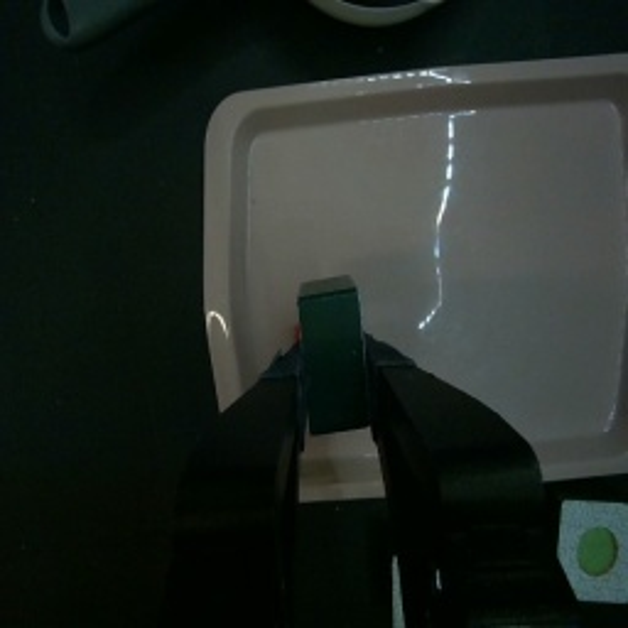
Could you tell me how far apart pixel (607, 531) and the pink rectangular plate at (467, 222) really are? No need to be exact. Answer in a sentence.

That's roughly 13 cm.

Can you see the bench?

No.

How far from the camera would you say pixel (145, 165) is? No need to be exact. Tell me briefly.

About 18 cm from the camera.

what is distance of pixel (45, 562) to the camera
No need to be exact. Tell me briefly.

19 cm, roughly.

